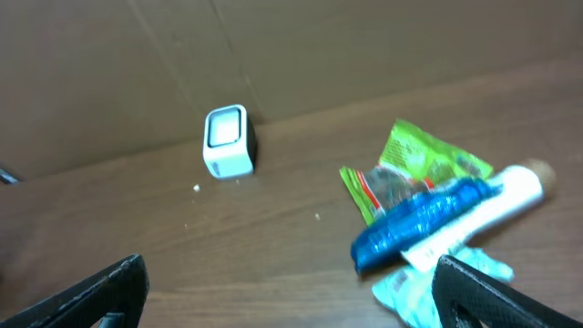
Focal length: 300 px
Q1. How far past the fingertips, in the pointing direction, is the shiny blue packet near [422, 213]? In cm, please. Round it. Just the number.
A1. 22

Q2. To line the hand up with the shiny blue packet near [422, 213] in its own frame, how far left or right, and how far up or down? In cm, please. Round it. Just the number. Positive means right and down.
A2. 16, 13

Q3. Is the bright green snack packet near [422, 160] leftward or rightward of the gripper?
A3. right

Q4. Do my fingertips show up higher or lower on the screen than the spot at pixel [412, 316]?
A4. higher

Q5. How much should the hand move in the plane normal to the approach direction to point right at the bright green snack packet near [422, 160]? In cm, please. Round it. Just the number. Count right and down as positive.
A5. 19, 10

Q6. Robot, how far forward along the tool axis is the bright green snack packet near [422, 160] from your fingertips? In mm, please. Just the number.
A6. 320

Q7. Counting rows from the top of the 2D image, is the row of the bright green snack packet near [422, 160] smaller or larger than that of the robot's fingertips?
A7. smaller

